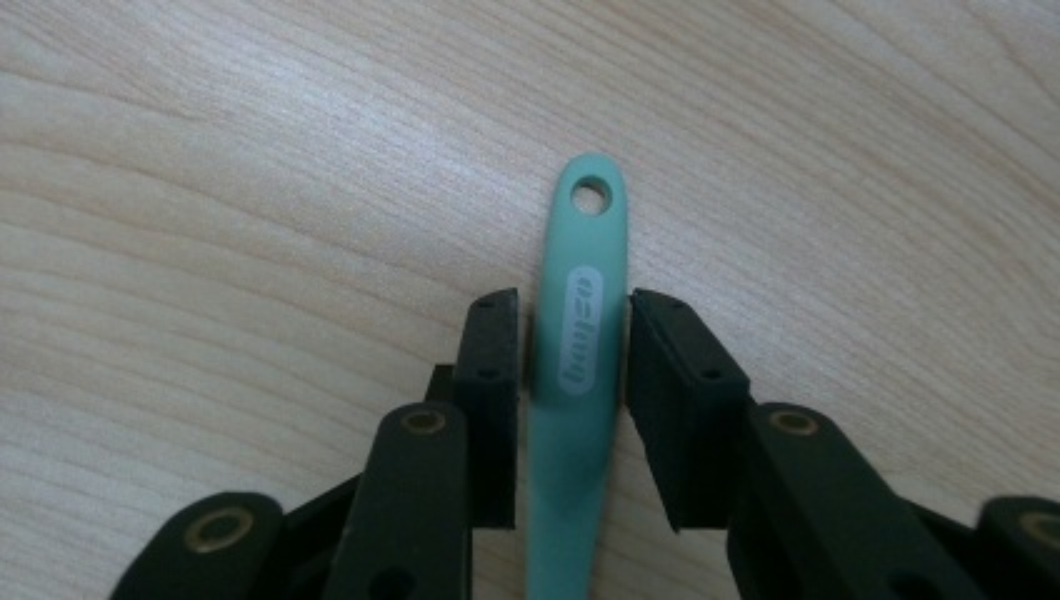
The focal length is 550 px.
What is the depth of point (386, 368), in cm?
11.2
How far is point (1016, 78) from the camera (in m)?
0.114
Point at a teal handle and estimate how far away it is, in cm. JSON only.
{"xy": [583, 273], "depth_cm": 9.0}
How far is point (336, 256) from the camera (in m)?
0.112
